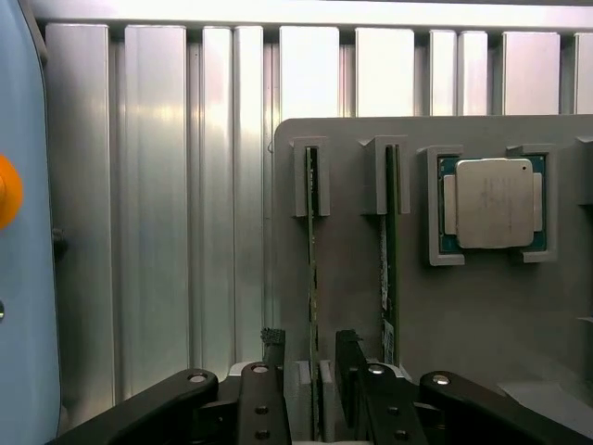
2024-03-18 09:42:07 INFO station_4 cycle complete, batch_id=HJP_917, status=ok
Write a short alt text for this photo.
A black robot gripper reaches toward thin circuit boards standing in a grey holder on a ribbed metal surface.
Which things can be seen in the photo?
Black gripper, processor chip, upright circuit boards, grey holder, ribbed metal surface, blue object with an orange part
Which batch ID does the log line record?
The log line records the batch ID HJP_917.
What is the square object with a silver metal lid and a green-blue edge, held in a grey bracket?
It is a computer processor chip.
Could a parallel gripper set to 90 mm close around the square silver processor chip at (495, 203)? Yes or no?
yes
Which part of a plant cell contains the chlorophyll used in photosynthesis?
Chlorophyll is found in the chloroplasts.
